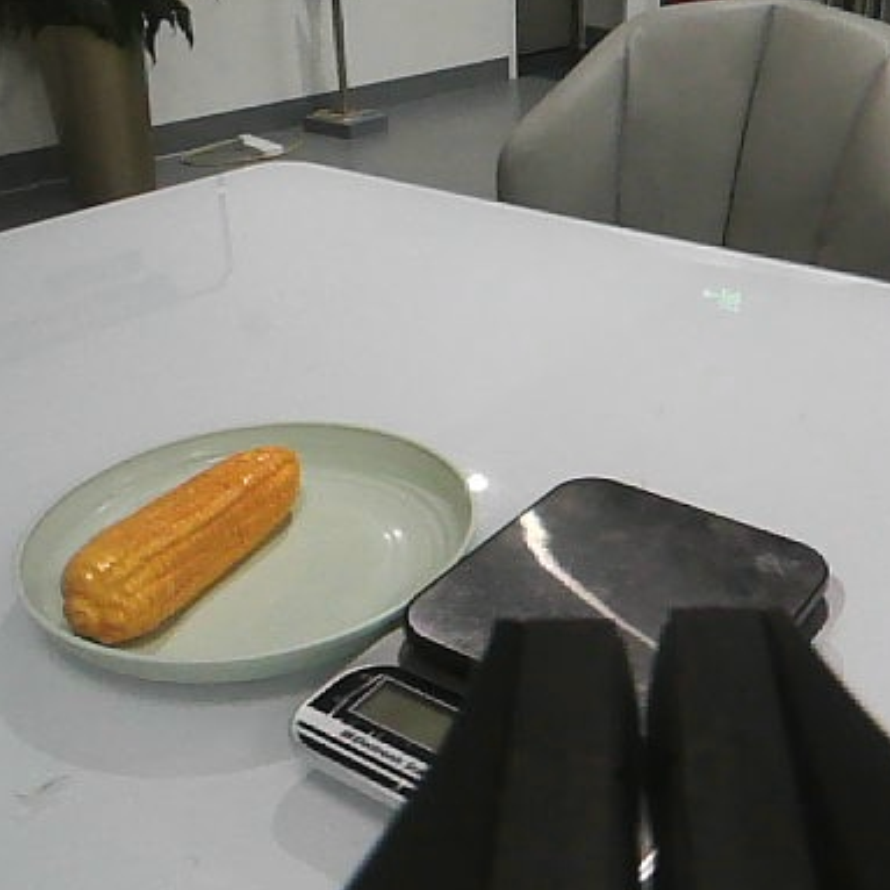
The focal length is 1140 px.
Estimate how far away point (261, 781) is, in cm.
41.4
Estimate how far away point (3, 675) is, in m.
0.464
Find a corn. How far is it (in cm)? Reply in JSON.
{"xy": [154, 558], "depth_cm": 47.2}
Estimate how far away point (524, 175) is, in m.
1.243
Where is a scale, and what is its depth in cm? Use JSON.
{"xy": [614, 551], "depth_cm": 48.8}
